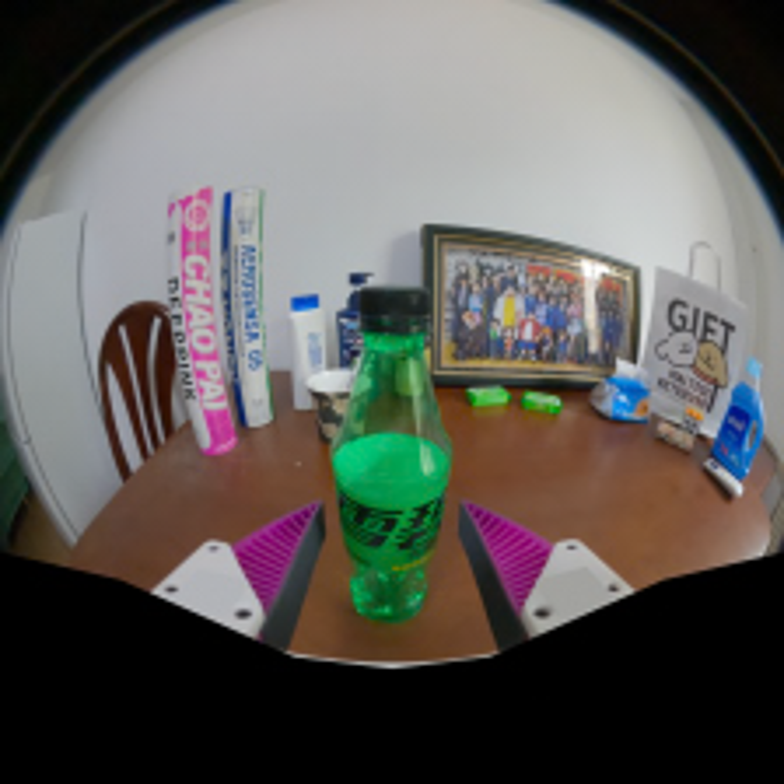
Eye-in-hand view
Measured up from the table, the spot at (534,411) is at 0 millimeters.
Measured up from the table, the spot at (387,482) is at 167 millimeters.
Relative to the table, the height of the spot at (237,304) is 211 millimeters.
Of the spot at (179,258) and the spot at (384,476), the spot at (179,258) is higher.
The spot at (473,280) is 236 millimeters above the table.
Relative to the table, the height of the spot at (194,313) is 215 millimeters.
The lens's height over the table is 259 millimeters.
